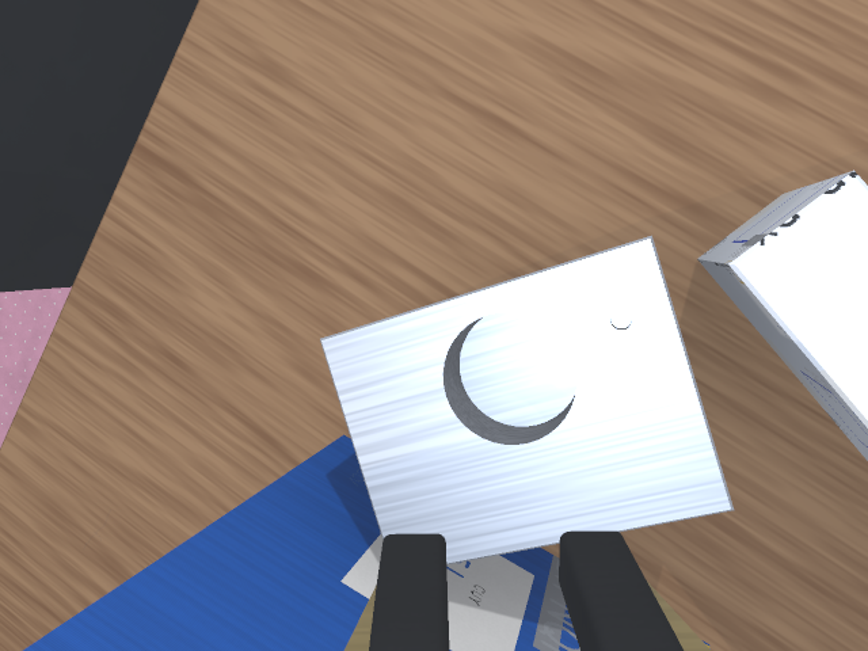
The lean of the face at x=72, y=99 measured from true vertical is 0 degrees.
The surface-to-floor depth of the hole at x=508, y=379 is 1.5 cm.
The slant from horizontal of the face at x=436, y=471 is 0 degrees.
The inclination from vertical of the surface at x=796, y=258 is 90 degrees.
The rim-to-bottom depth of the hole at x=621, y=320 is 0.3 cm.
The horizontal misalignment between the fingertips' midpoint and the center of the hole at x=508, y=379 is 2.3 cm.
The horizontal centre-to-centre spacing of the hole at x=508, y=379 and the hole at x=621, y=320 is 2.5 cm.
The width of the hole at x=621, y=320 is 0.4 cm.
